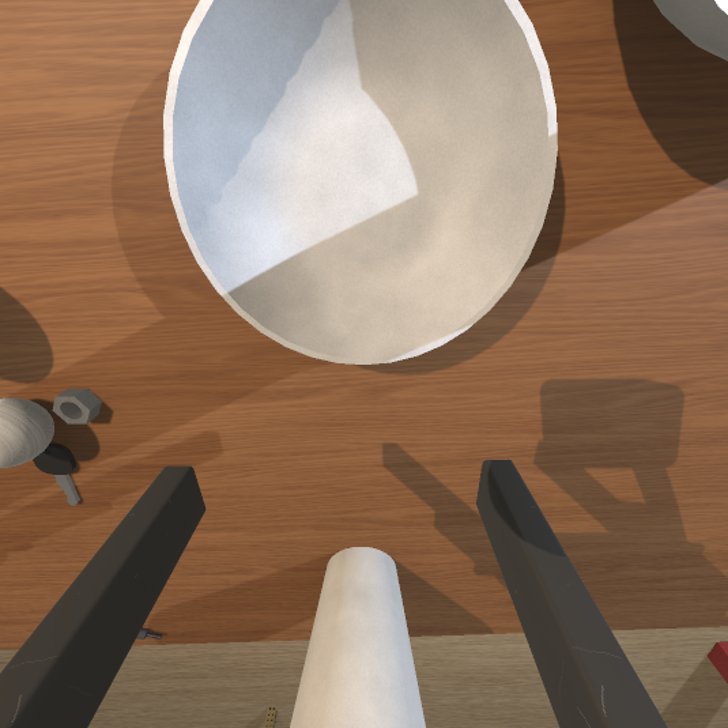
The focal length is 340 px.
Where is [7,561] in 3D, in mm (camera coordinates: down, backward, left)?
(161, -277, 292)

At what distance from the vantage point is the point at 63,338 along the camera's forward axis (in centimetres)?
19.2

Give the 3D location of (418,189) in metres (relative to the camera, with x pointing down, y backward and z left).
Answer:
(-0.080, -0.153, -0.025)

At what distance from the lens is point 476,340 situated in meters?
0.189

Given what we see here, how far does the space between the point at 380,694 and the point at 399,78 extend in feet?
0.964

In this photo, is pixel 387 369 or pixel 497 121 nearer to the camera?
pixel 497 121

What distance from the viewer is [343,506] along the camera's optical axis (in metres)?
0.246

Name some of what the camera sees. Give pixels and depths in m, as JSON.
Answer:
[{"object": "bowl", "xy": [361, 159], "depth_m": 0.149}, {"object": "key", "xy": [59, 467], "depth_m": 0.228}, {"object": "cup", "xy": [359, 662], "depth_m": 0.191}, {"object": "nut", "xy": [71, 411], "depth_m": 0.206}, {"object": "ball", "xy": [17, 432], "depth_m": 0.185}]

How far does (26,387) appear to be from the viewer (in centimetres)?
20.6

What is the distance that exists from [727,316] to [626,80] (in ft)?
0.441

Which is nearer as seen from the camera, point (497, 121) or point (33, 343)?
point (497, 121)

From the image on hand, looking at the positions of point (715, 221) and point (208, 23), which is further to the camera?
point (715, 221)

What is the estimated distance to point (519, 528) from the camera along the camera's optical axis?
73 millimetres

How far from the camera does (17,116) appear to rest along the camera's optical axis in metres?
0.148

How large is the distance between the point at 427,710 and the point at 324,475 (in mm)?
2341

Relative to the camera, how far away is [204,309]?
183 millimetres

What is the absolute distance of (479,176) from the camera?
0.143 m

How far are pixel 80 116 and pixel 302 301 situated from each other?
0.396 ft
